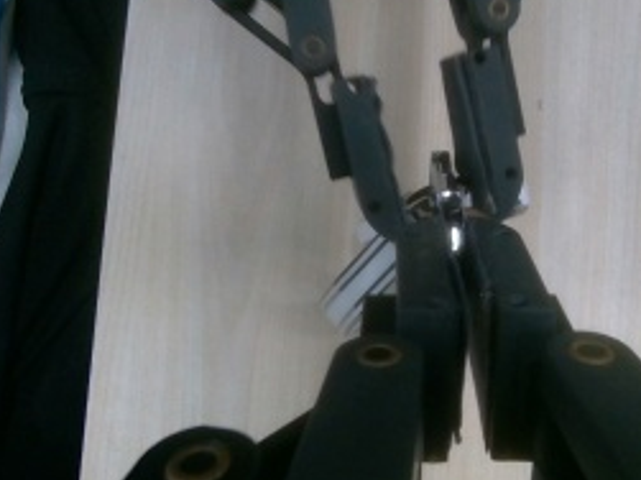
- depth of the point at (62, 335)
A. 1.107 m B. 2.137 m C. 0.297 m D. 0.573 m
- C
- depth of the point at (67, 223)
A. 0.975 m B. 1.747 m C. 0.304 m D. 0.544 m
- C
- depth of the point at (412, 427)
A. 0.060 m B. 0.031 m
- A
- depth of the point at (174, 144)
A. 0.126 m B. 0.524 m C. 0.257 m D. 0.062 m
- C
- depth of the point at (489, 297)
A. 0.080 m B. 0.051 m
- A
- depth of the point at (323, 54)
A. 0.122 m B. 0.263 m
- A
